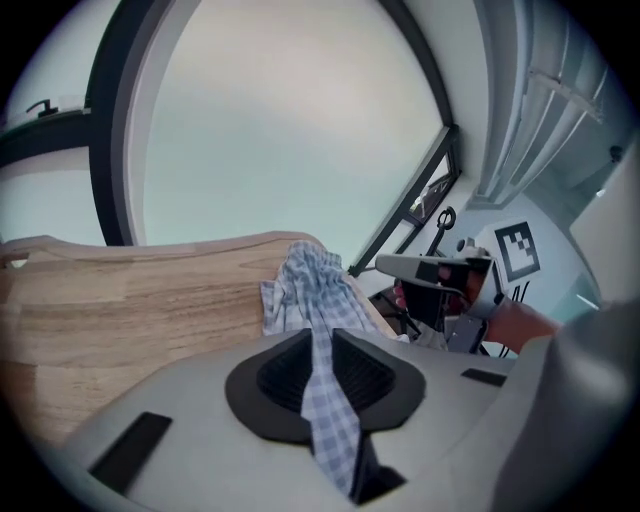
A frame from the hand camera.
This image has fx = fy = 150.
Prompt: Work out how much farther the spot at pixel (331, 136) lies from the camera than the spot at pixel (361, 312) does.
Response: 29.3 centimeters.

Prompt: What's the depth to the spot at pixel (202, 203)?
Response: 47.6 centimeters.

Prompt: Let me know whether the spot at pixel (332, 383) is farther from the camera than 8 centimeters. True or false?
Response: True.

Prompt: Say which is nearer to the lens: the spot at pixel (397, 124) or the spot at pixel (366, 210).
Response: The spot at pixel (397, 124).

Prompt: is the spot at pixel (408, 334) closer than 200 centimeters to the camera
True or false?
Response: True.

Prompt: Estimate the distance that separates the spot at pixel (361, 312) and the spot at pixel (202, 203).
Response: 64.7 centimeters.

